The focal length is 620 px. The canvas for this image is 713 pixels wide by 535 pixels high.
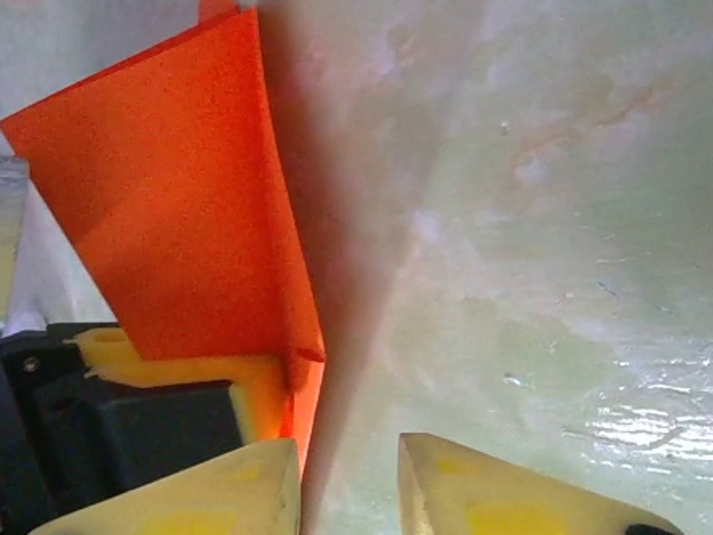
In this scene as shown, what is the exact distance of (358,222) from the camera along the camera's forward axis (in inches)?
6.47

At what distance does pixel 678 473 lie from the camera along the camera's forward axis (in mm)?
119

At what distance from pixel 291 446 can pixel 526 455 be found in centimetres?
7.5

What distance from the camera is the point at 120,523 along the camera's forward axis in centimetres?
6.9

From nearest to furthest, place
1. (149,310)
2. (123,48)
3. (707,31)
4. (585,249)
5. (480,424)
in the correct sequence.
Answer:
(707,31) → (585,249) → (480,424) → (149,310) → (123,48)

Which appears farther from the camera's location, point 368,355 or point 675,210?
point 368,355

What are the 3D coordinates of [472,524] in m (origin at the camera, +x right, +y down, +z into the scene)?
(0.012, 0.028, 0.069)

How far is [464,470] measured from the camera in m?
0.080

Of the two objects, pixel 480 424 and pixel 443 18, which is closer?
pixel 443 18

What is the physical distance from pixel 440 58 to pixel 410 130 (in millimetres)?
18

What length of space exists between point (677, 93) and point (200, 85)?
11.1cm

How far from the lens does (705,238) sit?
4.05 inches

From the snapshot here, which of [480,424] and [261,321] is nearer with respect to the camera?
[480,424]

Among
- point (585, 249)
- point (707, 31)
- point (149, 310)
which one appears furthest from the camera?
point (149, 310)

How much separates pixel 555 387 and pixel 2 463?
4.74 inches

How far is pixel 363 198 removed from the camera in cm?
16.0

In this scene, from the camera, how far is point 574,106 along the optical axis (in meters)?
0.112

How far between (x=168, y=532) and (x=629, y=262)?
0.088 metres

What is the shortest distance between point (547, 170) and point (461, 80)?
0.087 ft

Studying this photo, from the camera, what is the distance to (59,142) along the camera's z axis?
15.5 cm

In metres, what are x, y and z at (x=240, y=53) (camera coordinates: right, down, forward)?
(-0.030, -0.056, 0.159)

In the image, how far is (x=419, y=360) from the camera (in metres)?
0.162

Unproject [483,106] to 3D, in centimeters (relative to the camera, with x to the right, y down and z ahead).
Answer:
(2.6, -3.3, 12.6)
